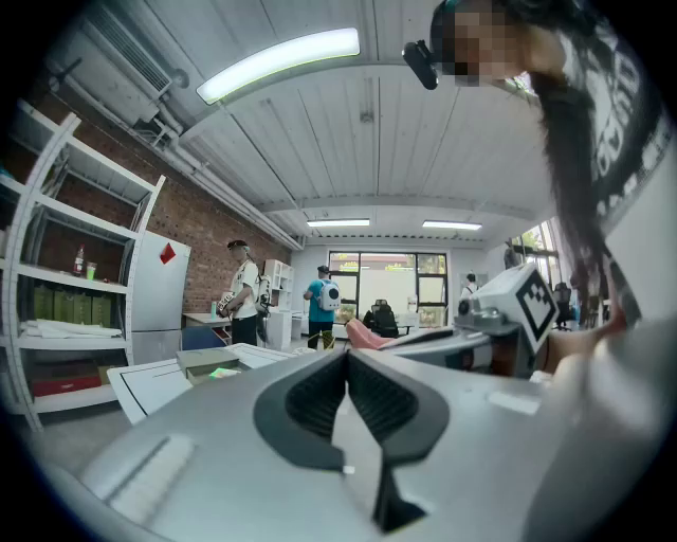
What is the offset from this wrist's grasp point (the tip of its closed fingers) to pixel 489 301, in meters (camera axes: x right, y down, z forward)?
(0.148, -0.021, 0.023)

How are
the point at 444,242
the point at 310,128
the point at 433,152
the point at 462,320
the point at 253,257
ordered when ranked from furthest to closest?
the point at 444,242 → the point at 253,257 → the point at 433,152 → the point at 310,128 → the point at 462,320

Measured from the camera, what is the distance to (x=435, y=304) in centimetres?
442.6

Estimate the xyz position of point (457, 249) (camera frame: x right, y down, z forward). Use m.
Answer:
(3.554, -0.662, 4.309)

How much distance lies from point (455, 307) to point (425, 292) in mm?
1000

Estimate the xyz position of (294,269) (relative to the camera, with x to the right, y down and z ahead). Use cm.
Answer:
(-144.7, -3.6, 466.6)

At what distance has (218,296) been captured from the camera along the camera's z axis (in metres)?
2.28

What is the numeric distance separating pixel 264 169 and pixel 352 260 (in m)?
3.42

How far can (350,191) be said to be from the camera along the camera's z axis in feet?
8.47

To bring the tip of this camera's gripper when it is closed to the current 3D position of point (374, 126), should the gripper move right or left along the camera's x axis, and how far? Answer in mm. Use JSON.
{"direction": "right", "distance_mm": 345}

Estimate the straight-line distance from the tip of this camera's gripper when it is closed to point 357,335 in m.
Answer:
1.87

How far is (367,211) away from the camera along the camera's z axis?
321.3cm

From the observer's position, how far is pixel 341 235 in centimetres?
459.0

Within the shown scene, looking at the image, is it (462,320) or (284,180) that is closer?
(462,320)

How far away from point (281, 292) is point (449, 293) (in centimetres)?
468.7

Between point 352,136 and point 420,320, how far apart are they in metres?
4.80

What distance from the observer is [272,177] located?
223.1 cm

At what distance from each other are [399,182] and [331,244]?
272.8cm

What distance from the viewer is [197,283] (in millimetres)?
1878

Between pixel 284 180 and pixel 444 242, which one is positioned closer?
pixel 284 180

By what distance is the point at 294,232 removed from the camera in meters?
4.42

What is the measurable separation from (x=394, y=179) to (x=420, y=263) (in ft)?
10.22

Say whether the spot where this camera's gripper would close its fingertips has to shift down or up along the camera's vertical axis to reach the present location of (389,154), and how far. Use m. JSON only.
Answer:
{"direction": "up", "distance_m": 1.561}

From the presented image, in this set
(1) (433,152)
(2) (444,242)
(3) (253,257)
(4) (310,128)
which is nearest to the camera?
(4) (310,128)

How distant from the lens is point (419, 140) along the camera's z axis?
4.803 feet

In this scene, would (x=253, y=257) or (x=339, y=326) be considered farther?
(x=339, y=326)

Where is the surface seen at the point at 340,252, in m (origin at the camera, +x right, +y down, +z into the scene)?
(-0.085, -0.567, 4.942)
